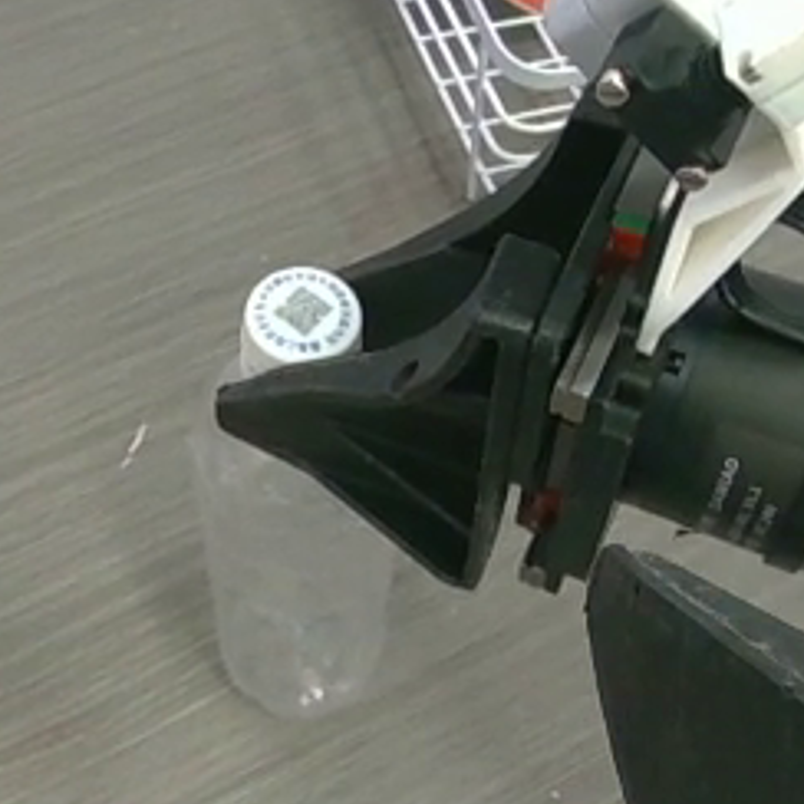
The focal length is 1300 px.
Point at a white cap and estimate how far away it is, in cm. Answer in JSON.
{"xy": [301, 314], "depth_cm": 32.3}
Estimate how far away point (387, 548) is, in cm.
40.1
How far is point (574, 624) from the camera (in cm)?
50.7
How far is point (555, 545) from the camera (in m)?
0.28
